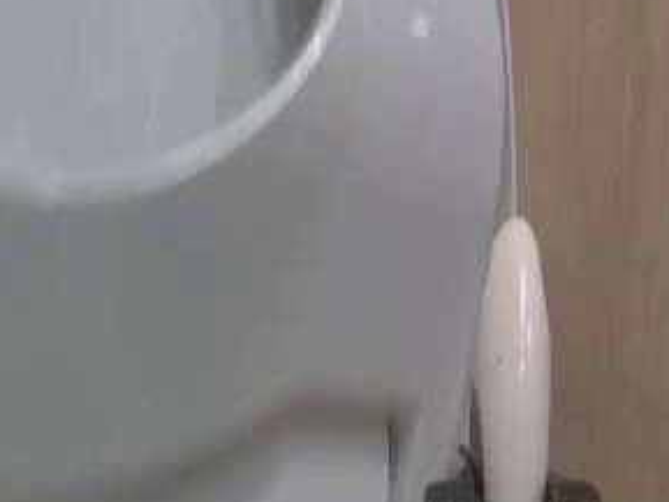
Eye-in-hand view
Prompt: How far away from the viewer does point (605, 461) sit? Roughly is fine.
Response: Looks like 51cm.

Prompt: What is the distance between the camera and point (660, 422)? Roughly is fine.
Response: I'd estimate 48cm.

Prompt: How far away from the viewer does point (640, 290) sit? Roughly is fine.
Response: That's 51cm.

Prompt: distance from camera to point (649, 153)? Roughly is fine.
Response: It's 51cm away.

Prompt: Say the depth of point (633, 493). Roughly is fine.
Response: It's 49cm away.

Prompt: Estimate the true distance between point (633, 493) and point (649, 153). Roughly is fine.
Response: Around 18cm.

